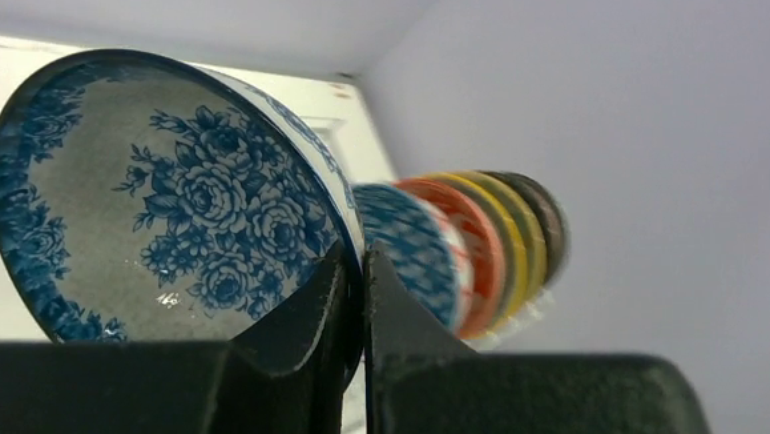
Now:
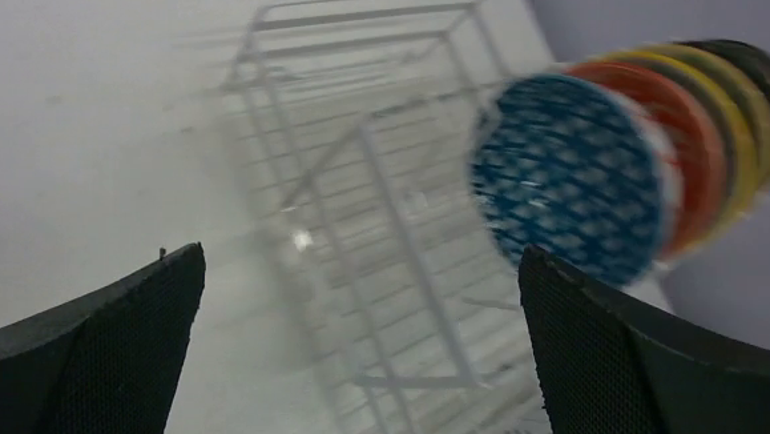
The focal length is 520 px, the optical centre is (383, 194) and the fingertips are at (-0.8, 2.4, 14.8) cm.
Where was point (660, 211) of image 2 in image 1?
[455, 295]
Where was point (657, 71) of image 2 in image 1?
[457, 188]
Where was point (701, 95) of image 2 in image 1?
[488, 210]
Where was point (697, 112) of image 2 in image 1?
[485, 222]
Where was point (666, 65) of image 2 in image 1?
[464, 185]
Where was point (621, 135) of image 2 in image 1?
[431, 236]
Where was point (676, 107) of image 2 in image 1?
[473, 218]
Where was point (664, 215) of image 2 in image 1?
[458, 298]
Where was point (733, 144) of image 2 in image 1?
[511, 249]
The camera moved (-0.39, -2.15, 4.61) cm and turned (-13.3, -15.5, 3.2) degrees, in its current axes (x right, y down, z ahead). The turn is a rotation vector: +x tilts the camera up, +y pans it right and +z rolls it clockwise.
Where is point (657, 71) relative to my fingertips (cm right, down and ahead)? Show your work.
Same point in image 1: (457, 188)
Lens distortion: small
With the camera's turn undone = (457, 188) rotated by (13.3, 15.5, -3.2) degrees = (612, 49)
Parallax in x = 612 - 657 = -45 px
Pixels from centre = 612 - 383 = 229 px
Depth = (focal length × move right - pixels from centre × move ahead) / parallax = (520 × (-0.39) - 229 × 4.61) / (-45) = (-202.8 - 1055.69) / (-45) = -1258.49 / (-45) = 28.0 cm
Right of the camera ≈ 14.9 cm
Down from the camera ≈ -6.7 cm
From the fingertips = (right, down, depth) - fingertips = (14.9, -6.7, 28.0) - (-0.8, 2.4, 14.8) = (15.7, -9.1, 13.2) cm
Would closing now pinch that exact spot? no
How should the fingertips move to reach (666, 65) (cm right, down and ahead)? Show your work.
Same point in image 1: (464, 185)
Lens distortion: too large to triangulate
Estimated depth ≈ 27.8 cm
Right of the camera ≈ 15.3 cm
Down from the camera ≈ -7.0 cm
From the fingertips = (right, down, depth) - fingertips = (15.3, -7.0, 27.8) - (-0.8, 2.4, 14.8) = (16.1, -9.4, 13.0) cm
Would closing now pinch that exact spot? no
